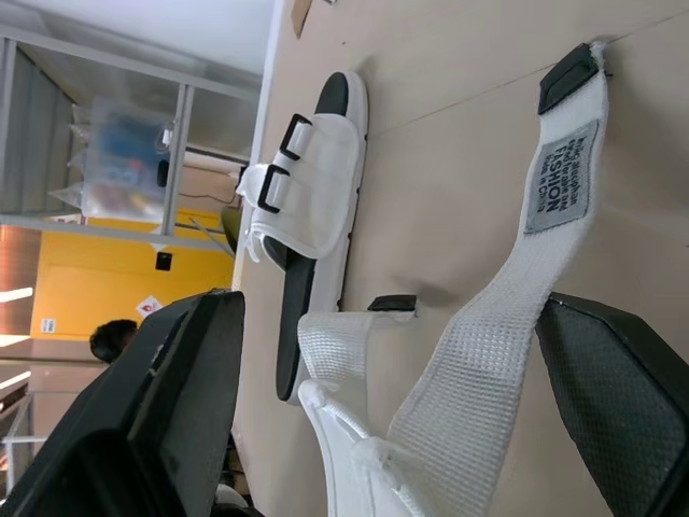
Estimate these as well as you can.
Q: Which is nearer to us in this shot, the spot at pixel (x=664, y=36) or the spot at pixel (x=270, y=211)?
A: The spot at pixel (x=664, y=36).
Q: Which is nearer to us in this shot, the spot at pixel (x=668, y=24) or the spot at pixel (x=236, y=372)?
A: The spot at pixel (x=236, y=372).
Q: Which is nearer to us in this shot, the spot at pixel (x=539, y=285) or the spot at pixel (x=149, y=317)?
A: The spot at pixel (x=149, y=317).
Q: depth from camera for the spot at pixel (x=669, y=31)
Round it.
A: Approx. 12 centimetres.
